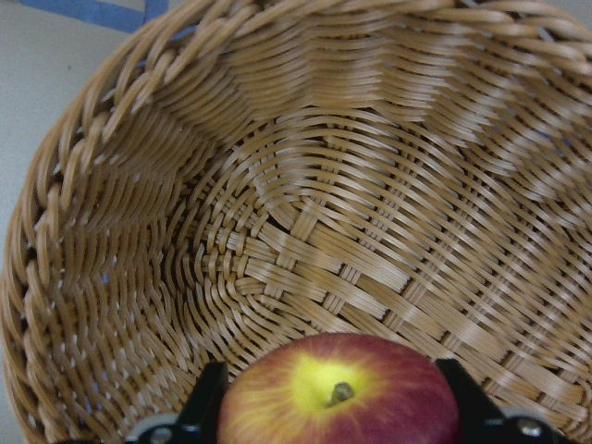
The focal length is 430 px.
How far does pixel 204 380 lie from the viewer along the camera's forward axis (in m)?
0.13

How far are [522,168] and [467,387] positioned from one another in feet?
0.37

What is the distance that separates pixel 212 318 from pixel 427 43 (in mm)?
150

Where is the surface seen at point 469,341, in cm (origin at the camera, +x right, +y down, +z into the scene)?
(8.4, 5.9, 21.0)

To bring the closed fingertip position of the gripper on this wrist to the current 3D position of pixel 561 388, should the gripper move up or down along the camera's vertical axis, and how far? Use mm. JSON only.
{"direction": "down", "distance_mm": 26}

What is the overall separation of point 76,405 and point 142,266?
59 millimetres

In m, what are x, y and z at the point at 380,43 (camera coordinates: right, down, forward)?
(0.029, -0.062, 0.150)

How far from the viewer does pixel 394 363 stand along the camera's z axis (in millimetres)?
120

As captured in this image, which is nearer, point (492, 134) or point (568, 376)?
point (492, 134)

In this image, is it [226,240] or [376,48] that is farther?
[226,240]

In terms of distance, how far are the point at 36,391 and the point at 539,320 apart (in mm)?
218

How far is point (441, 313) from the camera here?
20.9 centimetres

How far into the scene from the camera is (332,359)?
0.12 metres

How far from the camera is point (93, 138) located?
0.13 meters

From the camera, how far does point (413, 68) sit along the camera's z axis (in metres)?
0.16

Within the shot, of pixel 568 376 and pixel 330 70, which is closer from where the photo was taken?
pixel 330 70

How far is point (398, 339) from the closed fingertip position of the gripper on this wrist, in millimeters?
62

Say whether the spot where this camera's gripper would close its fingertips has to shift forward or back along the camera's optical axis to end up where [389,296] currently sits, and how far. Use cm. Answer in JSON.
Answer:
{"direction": "forward", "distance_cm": 4.6}

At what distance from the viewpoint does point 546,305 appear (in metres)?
0.21

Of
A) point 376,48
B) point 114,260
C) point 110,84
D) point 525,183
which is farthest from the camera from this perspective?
point 525,183

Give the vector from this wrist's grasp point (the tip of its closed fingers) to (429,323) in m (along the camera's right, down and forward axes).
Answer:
(0.052, -0.008, 0.049)

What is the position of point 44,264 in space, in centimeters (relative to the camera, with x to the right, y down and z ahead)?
(-8.1, 1.3, 13.7)

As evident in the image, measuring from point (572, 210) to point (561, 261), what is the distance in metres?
0.03

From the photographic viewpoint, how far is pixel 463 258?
0.20 meters

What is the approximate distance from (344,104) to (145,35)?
0.09 metres

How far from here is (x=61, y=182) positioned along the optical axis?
0.13m

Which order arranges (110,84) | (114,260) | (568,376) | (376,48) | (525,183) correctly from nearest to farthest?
1. (110,84)
2. (376,48)
3. (114,260)
4. (525,183)
5. (568,376)
